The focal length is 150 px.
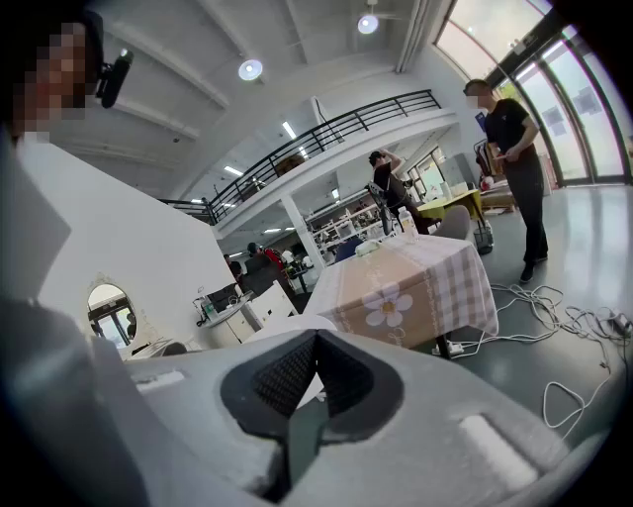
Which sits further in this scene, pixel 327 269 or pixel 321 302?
pixel 327 269

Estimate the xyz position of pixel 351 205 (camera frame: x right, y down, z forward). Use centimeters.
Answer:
(90.2, -130.0, 385.0)

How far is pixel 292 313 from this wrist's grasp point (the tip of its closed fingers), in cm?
101.0

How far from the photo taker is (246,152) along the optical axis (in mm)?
3686

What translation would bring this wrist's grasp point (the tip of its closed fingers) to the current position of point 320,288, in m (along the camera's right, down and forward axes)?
(0.023, 0.127, 0.659)

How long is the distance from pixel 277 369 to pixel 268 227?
5636 millimetres

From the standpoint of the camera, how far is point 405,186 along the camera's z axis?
1908 millimetres

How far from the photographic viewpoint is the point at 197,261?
159.0 cm

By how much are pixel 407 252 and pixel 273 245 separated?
210.79 inches

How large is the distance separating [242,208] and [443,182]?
167.60 inches

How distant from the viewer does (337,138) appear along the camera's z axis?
3.177 meters

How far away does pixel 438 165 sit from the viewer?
12.627ft

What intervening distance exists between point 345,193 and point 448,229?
4.645 metres

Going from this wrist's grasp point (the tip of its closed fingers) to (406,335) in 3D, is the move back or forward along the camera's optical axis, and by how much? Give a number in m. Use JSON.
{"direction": "forward", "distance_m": 0.369}

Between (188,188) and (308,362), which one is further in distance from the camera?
(188,188)

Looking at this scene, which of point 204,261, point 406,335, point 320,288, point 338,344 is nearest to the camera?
point 338,344

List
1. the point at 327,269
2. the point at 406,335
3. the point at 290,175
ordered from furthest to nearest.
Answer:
1. the point at 290,175
2. the point at 327,269
3. the point at 406,335

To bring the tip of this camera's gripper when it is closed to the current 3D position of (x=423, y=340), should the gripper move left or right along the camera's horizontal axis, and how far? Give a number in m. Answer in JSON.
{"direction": "right", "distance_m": 0.423}

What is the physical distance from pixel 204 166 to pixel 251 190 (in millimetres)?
1734

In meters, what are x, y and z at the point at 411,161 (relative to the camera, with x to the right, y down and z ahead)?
(3.494, -3.425, 4.515)

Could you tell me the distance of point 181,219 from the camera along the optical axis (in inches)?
62.68

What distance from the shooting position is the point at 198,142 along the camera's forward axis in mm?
2820

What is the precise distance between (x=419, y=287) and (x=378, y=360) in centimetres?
48.8

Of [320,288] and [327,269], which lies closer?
[320,288]

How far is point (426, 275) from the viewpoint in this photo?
425 mm

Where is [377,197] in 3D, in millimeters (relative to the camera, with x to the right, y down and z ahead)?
(858, -816, 2006)

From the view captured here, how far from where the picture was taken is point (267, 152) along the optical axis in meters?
3.930
